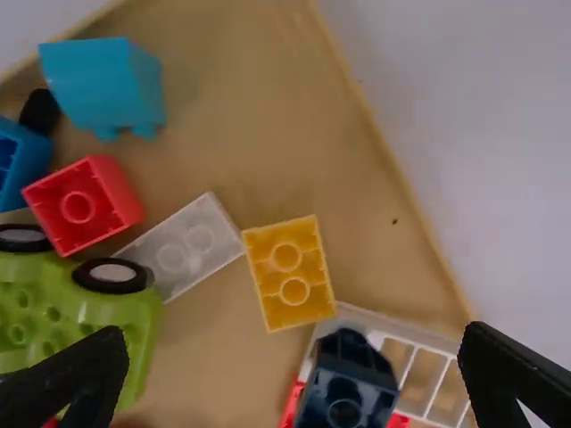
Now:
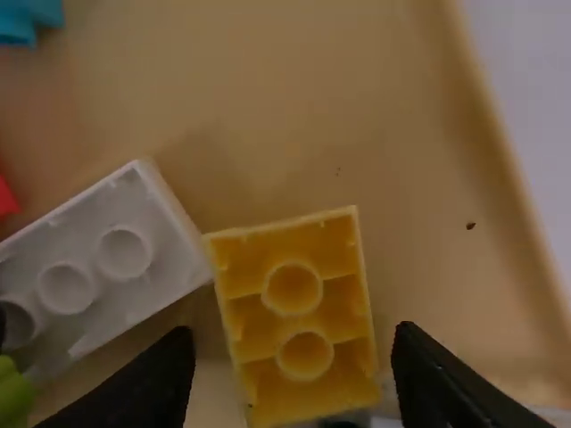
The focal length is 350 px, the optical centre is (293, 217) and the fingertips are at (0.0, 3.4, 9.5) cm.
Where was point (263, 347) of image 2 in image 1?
[273, 288]
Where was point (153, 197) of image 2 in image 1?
[214, 211]
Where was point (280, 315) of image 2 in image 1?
[280, 271]
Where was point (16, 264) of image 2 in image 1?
[146, 247]
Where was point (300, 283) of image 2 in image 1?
[290, 254]
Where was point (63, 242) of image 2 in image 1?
[169, 236]
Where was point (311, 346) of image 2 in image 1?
[297, 287]
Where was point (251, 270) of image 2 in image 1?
[264, 248]
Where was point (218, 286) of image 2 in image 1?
[248, 257]
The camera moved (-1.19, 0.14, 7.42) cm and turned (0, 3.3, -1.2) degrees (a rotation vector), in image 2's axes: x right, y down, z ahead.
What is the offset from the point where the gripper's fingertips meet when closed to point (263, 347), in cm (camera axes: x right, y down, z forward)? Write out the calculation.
In image 1: (273, 288)
Lens distortion: small
Without the rotation = (273, 288) rotated by (0, -3.3, 1.2) degrees = (251, 288)
Shift in y = 288 - 347 = -59 px
Pixels from centre = 288 - 217 = 71 px
Depth = (focal length * move down - pixels from centre * move ahead) / shift = (350 * 0.14 - 71 * 7.42) / (-59) = (49 - 526.82) / (-59) = -477.82 / (-59) = 8.1 cm
Right of the camera = (x - centre x) * depth / focal length = (263 - 293) * 8.1 / 350 = -0.7 cm
Down from the camera = (y - centre y) * depth / focal length = (347 - 217) * 8.1 / 350 = 3.0 cm
From the fingertips = (right, down, depth) - fingertips = (-0.7, 3.0, 8.1) - (0.0, 3.4, 9.5) = (-0.7, -0.4, -1.4) cm
Between the fingers? yes
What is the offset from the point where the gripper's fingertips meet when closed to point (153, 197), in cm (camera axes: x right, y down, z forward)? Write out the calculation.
In image 1: (214, 211)
Lens distortion: small
Without the rotation = (214, 211) rotated by (0, -3.3, 1.2) degrees = (193, 209)
Shift in x = 193 - 153 = 40 px
Pixels from centre = 193 - 293 = -100 px
Depth = (focal length * move right - pixels from centre * move ahead) / shift = (350 * (-1.19) - (-100) * 7.42) / 40 = (-416.5 - (-742)) / 40 = 325.5 / 40 = 8.1 cm
Right of the camera = (x - centre x) * depth / focal length = (153 - 293) * 8.1 / 350 = -3.2 cm
Down from the camera = (y - centre y) * depth / focal length = (197 - 217) * 8.1 / 350 = -0.5 cm
From the fingertips = (right, down, depth) - fingertips = (-3.2, -0.5, 8.1) - (0.0, 3.4, 9.5) = (-3.2, -3.9, -1.4) cm
Between the fingers? no
